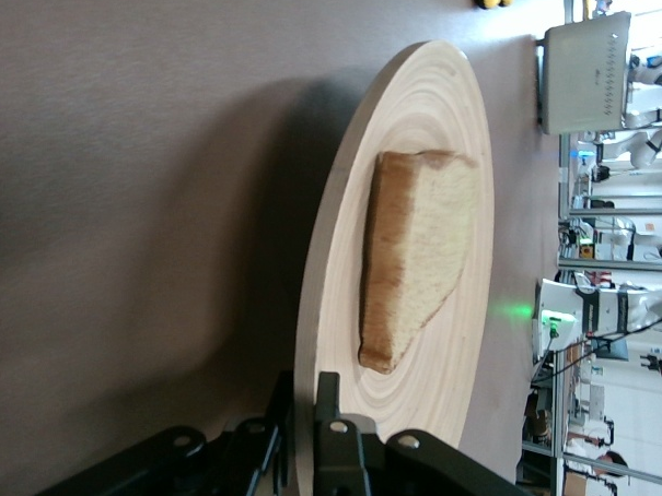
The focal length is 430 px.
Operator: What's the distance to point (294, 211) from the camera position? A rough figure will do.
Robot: The camera is 22 centimeters from point (294, 211).
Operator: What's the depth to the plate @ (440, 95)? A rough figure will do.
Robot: 25 centimeters.
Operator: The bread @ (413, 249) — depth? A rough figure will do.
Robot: The camera is 21 centimeters from the bread @ (413, 249).
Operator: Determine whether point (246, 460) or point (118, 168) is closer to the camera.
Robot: That would be point (246, 460).
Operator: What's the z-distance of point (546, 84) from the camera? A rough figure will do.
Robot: Around 100 centimeters.
